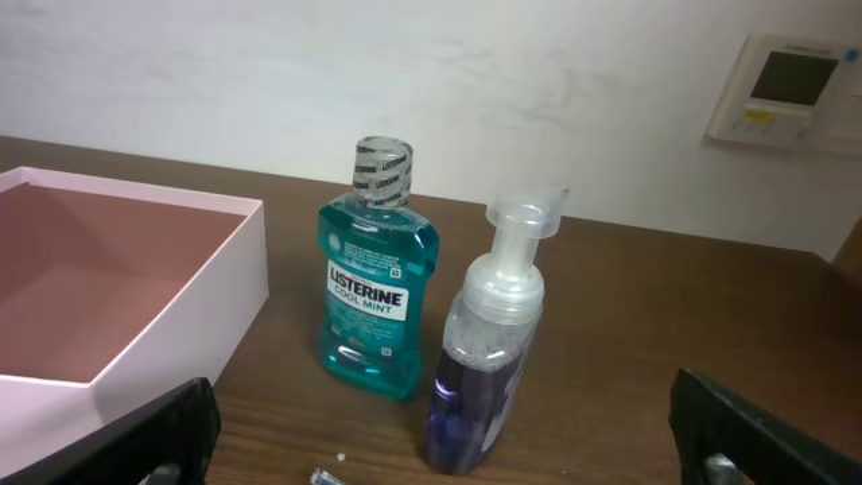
Q: Measure the sideways offset of the teal mouthwash bottle from the jaws. (in mm) Digits only. Positive means right.
A: -28
Q: Project the fingertip-to-teal mouthwash bottle vector onto the approach axis: how long is it in mm? Digits only.
A: 151
